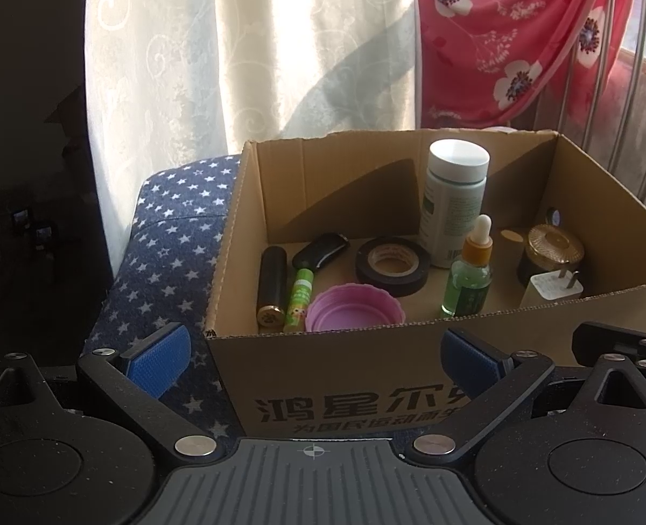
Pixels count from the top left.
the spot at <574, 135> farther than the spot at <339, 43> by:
8 inches
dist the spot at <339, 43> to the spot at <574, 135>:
32 inches
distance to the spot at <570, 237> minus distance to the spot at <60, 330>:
-25 inches
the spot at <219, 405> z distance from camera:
10 inches
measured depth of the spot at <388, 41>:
38 inches
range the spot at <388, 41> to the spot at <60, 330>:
46 inches
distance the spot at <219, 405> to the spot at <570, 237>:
12 inches
